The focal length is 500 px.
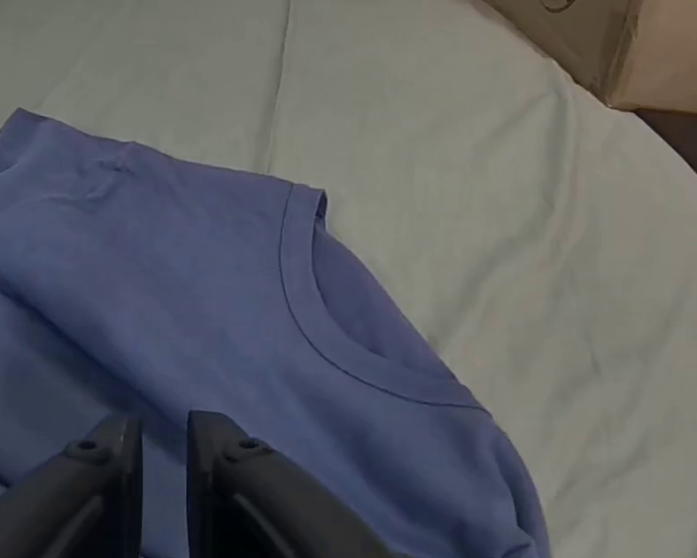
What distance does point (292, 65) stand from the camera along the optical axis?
1.544ft

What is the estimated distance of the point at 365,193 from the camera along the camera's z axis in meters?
0.355

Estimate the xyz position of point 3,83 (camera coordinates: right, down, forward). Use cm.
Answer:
(-33.7, -19.8, 39.3)

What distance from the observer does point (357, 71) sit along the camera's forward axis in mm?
480

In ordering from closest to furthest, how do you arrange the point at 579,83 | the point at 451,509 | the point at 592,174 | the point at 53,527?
the point at 53,527
the point at 451,509
the point at 592,174
the point at 579,83

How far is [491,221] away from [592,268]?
0.083 m

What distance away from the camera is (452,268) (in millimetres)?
322

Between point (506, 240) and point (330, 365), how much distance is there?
171 millimetres

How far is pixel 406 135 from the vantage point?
41.3 centimetres

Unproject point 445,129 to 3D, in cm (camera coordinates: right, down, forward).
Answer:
(8.9, -12.4, 42.9)

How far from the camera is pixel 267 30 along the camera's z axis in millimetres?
527

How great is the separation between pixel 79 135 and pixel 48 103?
116 mm

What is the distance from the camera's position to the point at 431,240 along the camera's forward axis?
0.336 meters

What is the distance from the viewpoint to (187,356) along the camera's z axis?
0.225 metres

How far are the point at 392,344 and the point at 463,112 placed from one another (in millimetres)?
282

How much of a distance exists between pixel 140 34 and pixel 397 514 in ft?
1.748

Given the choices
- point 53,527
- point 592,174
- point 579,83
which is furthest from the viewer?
point 579,83

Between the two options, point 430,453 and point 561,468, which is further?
point 561,468

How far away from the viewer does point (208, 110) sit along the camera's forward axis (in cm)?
39.7

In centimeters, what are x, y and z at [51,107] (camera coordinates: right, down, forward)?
(-25.7, -15.3, 37.2)

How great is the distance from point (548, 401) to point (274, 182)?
212 millimetres

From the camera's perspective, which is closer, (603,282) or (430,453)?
(430,453)

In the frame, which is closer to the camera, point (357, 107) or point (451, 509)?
point (451, 509)
